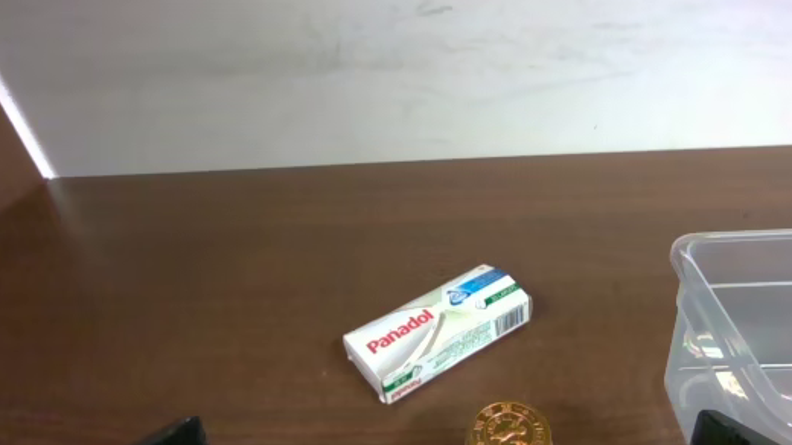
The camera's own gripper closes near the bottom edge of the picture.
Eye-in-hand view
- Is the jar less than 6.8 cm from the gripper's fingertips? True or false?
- False
